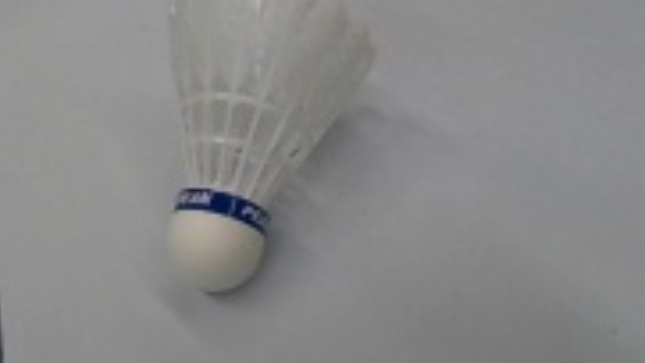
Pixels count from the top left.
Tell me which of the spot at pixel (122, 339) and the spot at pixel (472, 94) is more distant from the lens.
The spot at pixel (472, 94).
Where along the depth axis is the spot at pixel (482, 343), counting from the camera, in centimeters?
About 19.4 centimeters.
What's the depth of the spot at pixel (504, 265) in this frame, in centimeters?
About 20.8 centimeters.
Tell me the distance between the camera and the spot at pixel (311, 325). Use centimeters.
About 20.0 centimeters.
